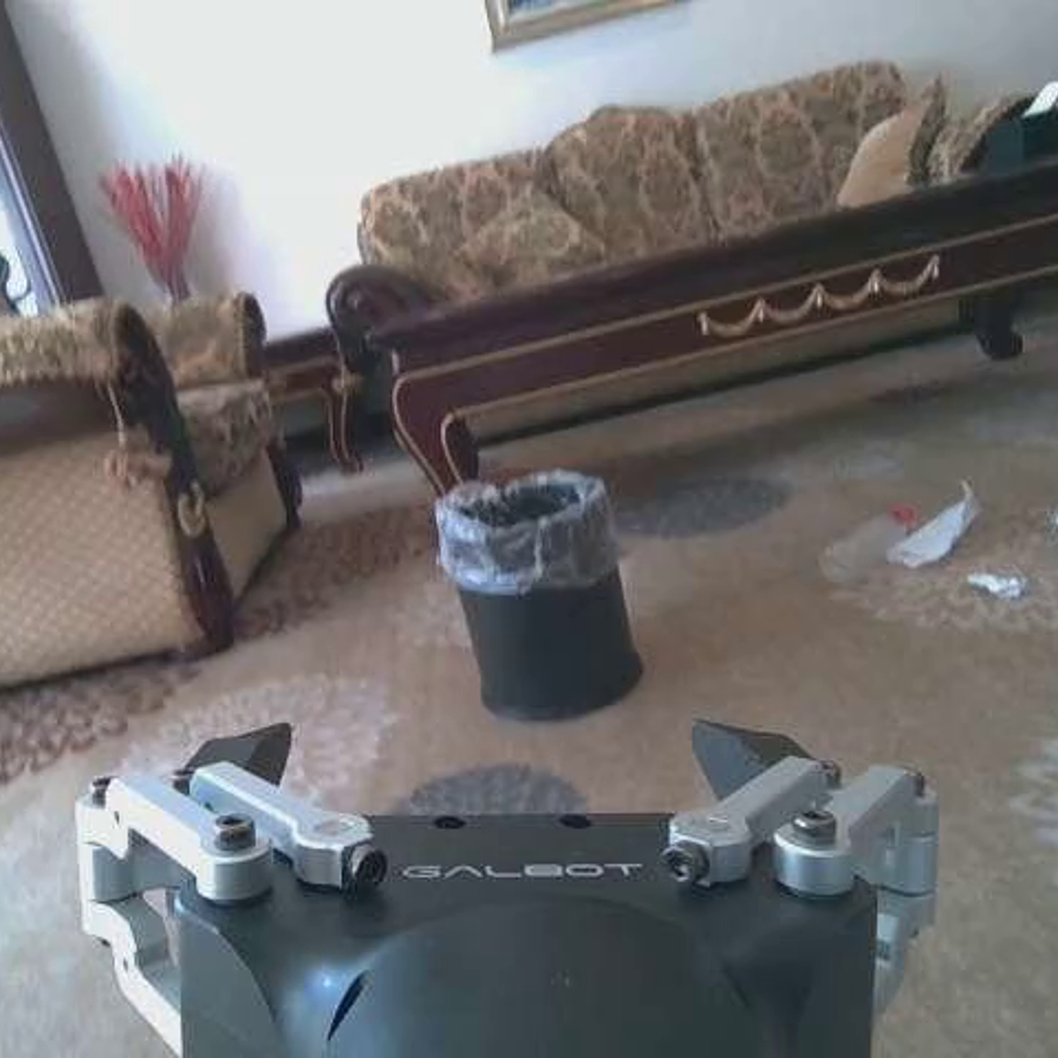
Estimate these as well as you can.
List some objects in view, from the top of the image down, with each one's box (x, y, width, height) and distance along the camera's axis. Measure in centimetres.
floral upholstered sofa: [328, 62, 704, 425], 324.8 cm
beige cushion: [838, 79, 108, 128], 283.0 cm
beige cushion: [544, 108, 170, 152], 324.1 cm
red decorative branches: [99, 156, 104, 144], 346.6 cm
beige cushion: [461, 190, 145, 99], 308.8 cm
wooden side table: [262, 326, 102, 148], 292.1 cm
black trash can: [436, 472, 205, 249], 105.7 cm
white crumpled paper: [886, 483, 95, 86], 133.1 cm
clear plastic bottle: [820, 507, 97, 77], 130.7 cm
white crumpled paper: [965, 573, 62, 29], 115.4 cm

